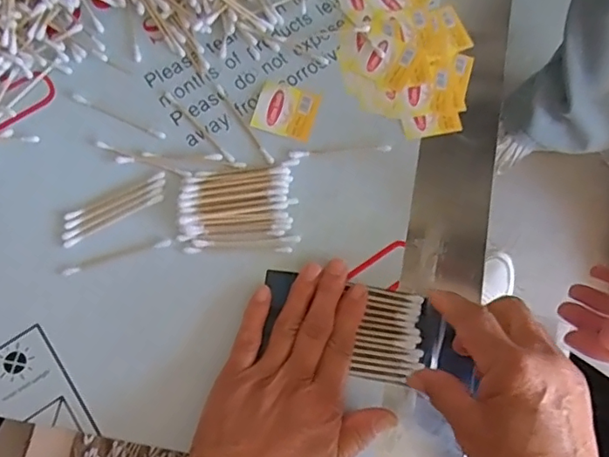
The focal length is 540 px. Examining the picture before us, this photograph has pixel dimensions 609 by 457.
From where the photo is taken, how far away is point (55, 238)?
1.207ft

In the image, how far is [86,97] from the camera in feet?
1.293

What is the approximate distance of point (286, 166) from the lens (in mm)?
382

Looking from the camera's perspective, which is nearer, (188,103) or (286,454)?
(286,454)

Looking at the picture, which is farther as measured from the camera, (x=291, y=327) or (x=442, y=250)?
(x=442, y=250)

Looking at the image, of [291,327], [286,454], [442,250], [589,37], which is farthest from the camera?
[589,37]

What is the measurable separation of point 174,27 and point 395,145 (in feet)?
0.614

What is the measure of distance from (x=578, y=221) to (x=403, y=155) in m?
0.597

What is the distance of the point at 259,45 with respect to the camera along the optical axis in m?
0.407

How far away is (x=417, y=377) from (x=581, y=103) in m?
0.589

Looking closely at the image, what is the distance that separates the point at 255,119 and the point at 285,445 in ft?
0.727

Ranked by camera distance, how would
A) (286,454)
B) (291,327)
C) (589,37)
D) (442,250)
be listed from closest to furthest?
1. (286,454)
2. (291,327)
3. (442,250)
4. (589,37)

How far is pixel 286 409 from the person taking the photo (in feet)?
1.039

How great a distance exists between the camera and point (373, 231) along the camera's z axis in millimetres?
380

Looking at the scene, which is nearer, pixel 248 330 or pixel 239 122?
pixel 248 330

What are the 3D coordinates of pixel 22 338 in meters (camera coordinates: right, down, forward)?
(-0.183, 0.072, 0.352)

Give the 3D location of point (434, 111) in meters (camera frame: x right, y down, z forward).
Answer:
(0.096, -0.087, 0.402)

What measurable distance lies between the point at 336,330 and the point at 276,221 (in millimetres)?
85

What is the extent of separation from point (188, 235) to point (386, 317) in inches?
5.67

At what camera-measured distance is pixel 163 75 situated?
1.314ft

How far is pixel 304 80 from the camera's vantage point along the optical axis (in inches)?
16.00

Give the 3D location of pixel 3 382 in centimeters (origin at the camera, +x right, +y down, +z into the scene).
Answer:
(-19.2, 9.8, 34.5)

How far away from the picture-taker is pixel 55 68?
1.291ft
